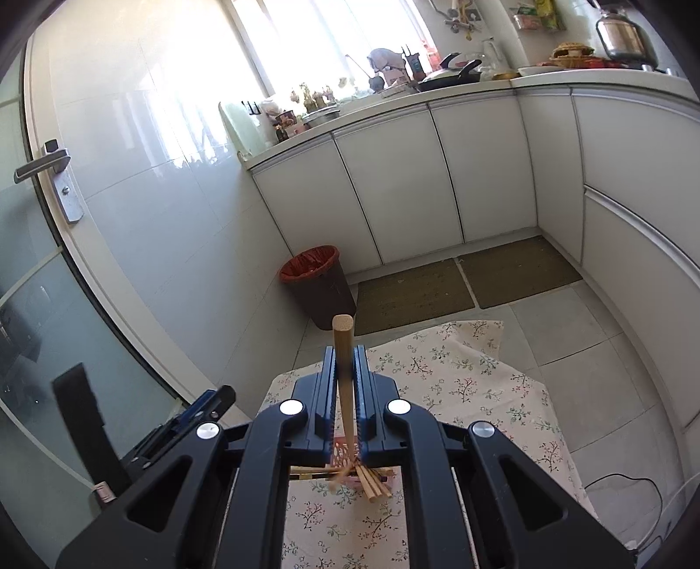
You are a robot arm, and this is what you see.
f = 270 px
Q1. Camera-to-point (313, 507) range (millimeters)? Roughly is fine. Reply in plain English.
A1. Close to 347 mm.

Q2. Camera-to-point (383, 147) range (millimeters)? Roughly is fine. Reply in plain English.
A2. Close to 943 mm.

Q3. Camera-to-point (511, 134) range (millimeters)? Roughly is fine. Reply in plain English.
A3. Close to 813 mm.

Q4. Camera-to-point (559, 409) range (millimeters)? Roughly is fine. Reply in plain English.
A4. Close to 494 mm.

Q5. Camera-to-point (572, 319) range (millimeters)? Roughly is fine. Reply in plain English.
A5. Close to 674 mm.

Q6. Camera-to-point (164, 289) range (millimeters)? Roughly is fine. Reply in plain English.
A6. Close to 567 mm.

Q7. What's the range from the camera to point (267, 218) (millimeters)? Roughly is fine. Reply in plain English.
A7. Maybe 1126 mm.

